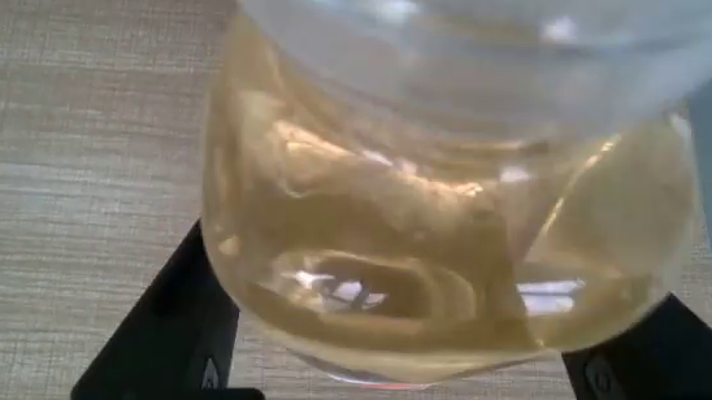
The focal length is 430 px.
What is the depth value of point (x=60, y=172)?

That's 181 millimeters.

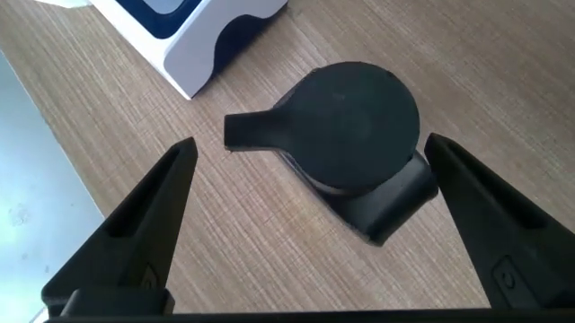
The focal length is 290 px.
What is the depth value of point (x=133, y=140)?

That's 222 millimeters.

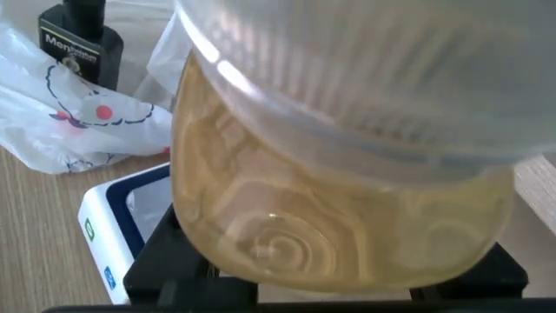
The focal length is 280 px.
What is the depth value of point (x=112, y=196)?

That's 229 millimeters.

